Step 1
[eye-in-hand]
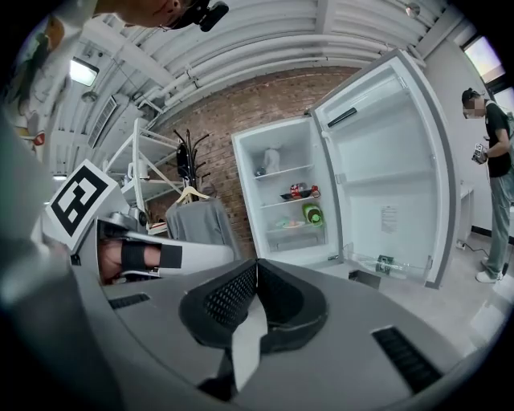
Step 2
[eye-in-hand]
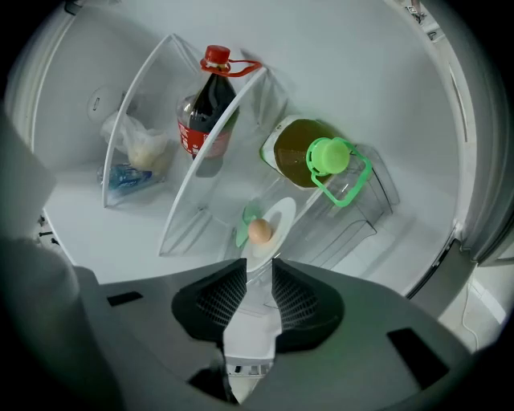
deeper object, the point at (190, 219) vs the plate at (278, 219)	The point at (190, 219)
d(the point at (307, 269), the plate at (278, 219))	4.9 inches
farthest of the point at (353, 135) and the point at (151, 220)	The point at (151, 220)
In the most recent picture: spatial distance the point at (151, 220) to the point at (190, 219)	5.0 inches
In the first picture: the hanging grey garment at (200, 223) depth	31.6 inches
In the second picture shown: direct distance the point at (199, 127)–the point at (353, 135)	8.8 inches
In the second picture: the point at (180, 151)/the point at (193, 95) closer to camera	The point at (193, 95)
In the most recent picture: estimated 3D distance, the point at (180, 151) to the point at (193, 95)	13.2 inches
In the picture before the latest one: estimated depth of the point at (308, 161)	32.5 inches
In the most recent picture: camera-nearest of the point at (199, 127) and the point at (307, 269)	The point at (307, 269)
